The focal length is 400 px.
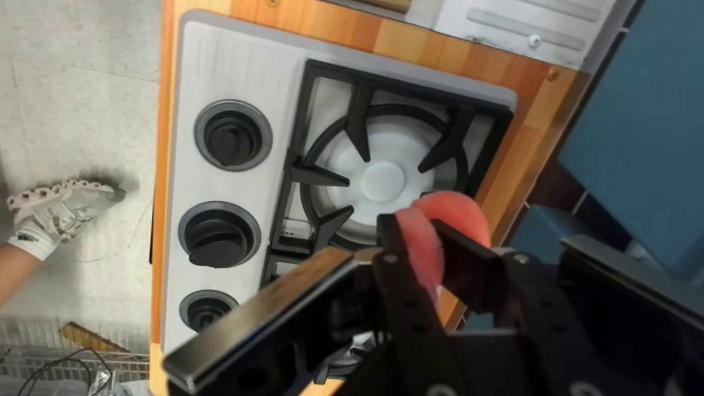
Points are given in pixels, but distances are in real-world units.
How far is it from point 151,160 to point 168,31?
0.758 m

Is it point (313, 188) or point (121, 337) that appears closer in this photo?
point (313, 188)

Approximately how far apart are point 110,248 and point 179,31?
0.961 m

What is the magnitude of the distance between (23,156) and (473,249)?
3.504ft

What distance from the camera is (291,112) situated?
0.257 m

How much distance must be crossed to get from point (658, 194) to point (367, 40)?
0.173 meters

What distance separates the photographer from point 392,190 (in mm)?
287

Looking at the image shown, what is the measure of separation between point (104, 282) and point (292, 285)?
1.172 m

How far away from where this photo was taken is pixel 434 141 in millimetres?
269

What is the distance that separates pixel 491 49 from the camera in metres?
0.254

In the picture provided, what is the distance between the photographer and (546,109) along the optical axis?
10.86 inches

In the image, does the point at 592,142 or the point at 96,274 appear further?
the point at 96,274

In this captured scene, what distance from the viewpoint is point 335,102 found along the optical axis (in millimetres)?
255

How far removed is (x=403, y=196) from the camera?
29.1cm

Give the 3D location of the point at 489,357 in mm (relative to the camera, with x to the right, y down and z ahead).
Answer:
(29, 34, 85)

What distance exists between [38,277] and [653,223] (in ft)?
4.251

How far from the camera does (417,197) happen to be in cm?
29.3

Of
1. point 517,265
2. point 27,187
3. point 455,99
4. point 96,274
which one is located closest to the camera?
point 517,265

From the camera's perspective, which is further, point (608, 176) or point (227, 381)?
point (608, 176)

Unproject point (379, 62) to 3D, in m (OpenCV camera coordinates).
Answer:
(0.017, -0.083, 0.245)

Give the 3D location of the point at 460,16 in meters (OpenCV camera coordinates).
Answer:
(0.067, -0.111, 0.245)

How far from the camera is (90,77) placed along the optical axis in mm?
815

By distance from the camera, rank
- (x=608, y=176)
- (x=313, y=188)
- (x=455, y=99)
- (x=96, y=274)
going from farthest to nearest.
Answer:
1. (x=96, y=274)
2. (x=313, y=188)
3. (x=455, y=99)
4. (x=608, y=176)
